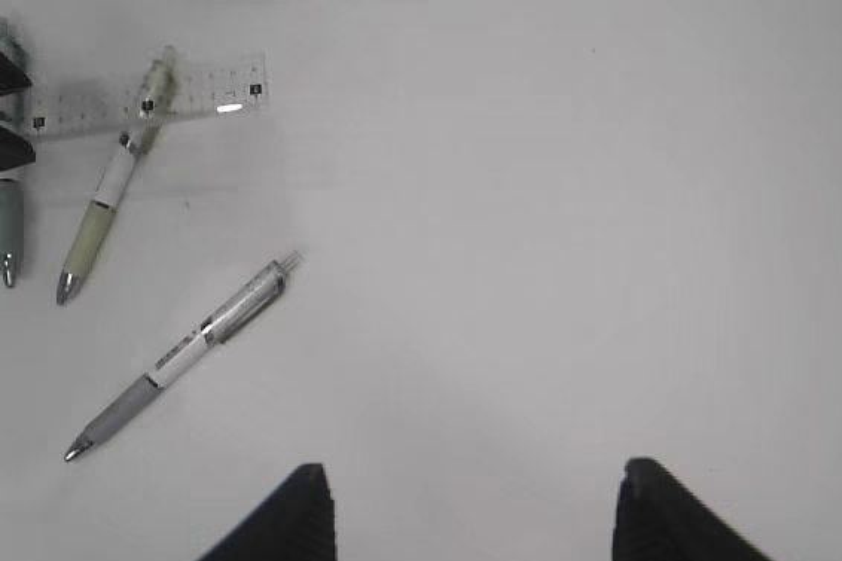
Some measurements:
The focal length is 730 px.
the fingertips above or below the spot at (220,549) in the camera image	above
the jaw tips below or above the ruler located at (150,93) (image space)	below
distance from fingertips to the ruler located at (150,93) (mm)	361
